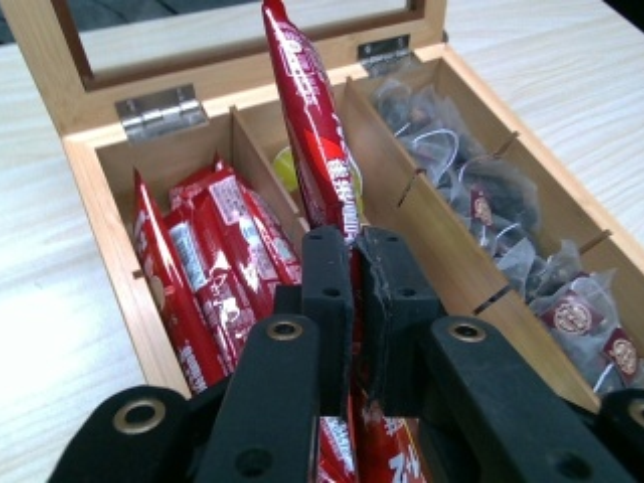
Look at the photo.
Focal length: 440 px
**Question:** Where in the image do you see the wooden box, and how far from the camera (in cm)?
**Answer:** [117, 272], 16.5 cm

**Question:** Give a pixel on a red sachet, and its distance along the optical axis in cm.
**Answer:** [314, 141], 12.0 cm

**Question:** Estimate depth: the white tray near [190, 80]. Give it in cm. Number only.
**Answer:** not in the image

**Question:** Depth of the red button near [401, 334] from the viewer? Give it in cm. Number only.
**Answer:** can't see any red button

